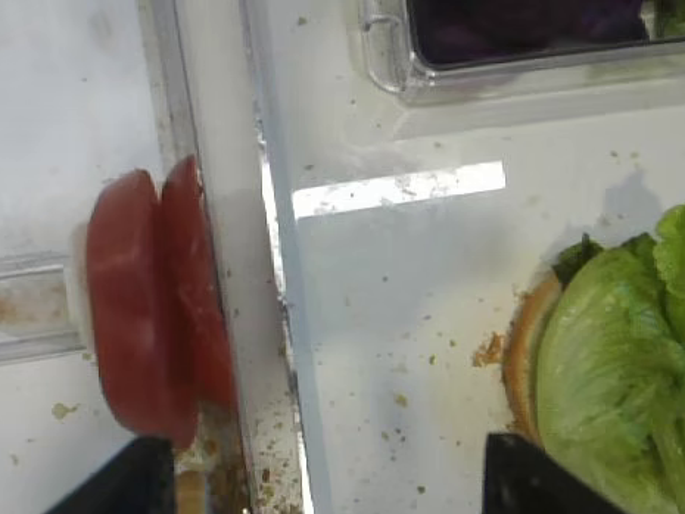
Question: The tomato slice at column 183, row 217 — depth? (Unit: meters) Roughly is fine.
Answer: 0.20m

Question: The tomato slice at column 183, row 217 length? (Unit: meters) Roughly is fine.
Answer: 0.07m

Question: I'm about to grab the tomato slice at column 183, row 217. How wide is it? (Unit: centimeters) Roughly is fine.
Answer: 1cm

